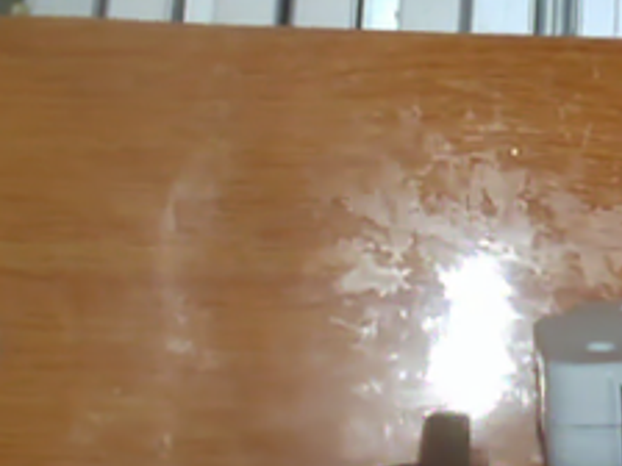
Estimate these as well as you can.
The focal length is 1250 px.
**Question:** How long would a straight line from the surface at column 43, row 403 to the surface at column 442, row 234 be? Answer in a sentence.
**Answer:** A straight line from the surface at column 43, row 403 to the surface at column 442, row 234 would be 100 mm long.

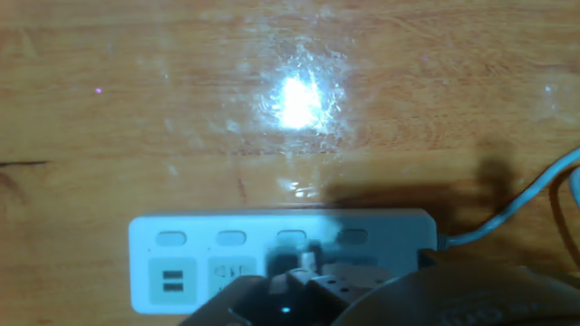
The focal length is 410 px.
**Question:** How long would a straight line from the surface at column 274, row 179 to the surface at column 72, row 128 be? Answer in a sentence.
**Answer:** A straight line from the surface at column 274, row 179 to the surface at column 72, row 128 would be 160 mm long.

